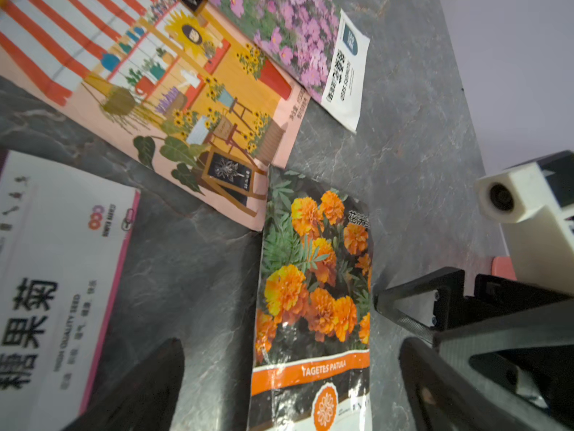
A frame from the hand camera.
How much reach is still needed along the approach axis to get level with the lilac-flowered packet seen at (307, 35)?
Answer: 167 mm
is the lilac-flowered packet seen at (307, 35) left of the jaws
Yes or no?
Answer: No
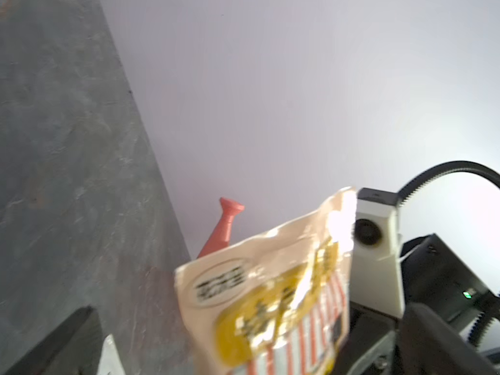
How much reach is still needed along the approach axis to get level with the packet seen at (263, 295)?
Answer: 25 mm
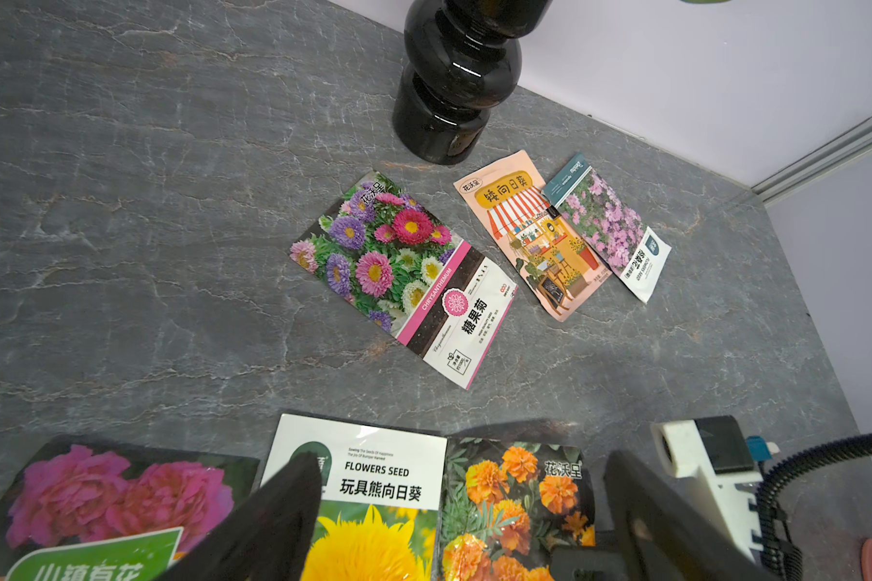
How much reach is still needed along the approach axis to get level with the lilac-flowered packet seen at (612, 228)?
Answer: 325 mm
